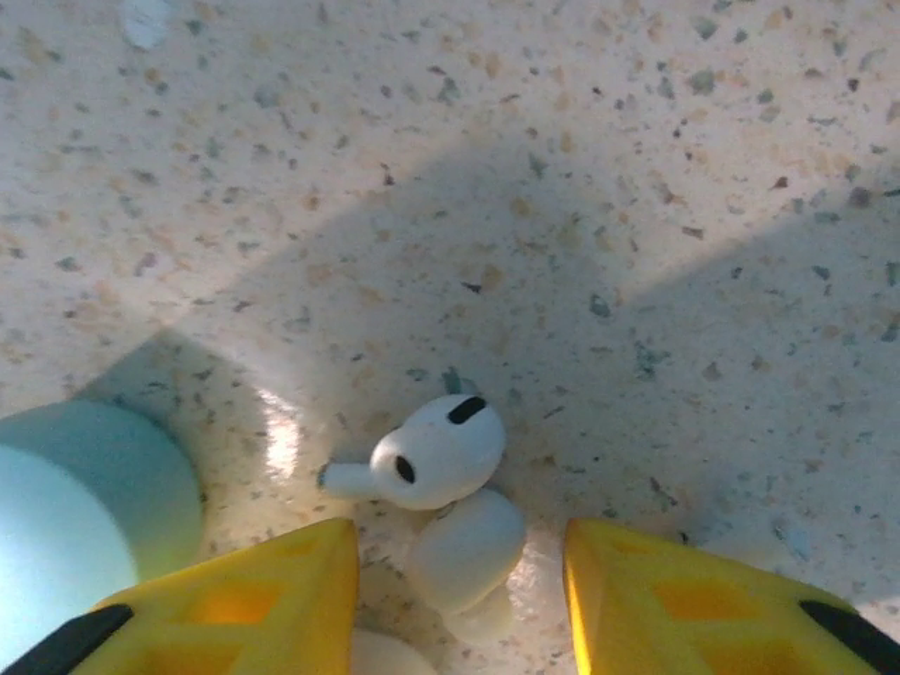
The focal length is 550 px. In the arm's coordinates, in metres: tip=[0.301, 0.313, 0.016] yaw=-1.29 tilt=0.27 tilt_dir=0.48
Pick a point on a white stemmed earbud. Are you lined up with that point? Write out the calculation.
White stemmed earbud: at (435, 453)
Spot straight below the gripper: (460, 547)
Gap right in the image: about -0.004 m
Gap up in the image: about 0.020 m
Image right, in the arm's axes = (cos(yaw), sin(yaw)) = (cos(-1.29), sin(-1.29)) = (0.277, -0.961)
Image up, in the arm's axes = (-sin(yaw), cos(yaw)) = (0.961, 0.277)
Move = gap right * image right + gap up * image up = -0.004 * (0.277, -0.961) + 0.020 * (0.961, 0.277) = (0.018, 0.009) m
Goal = tip + move = (0.301, 0.313) + (0.018, 0.009) = (0.319, 0.322) m
Distance to move = sqrt(0.018^2 + 0.009^2) = 0.02012 m
Lined up (within 0.02 m)? 0.02012 >= 0.02, so no
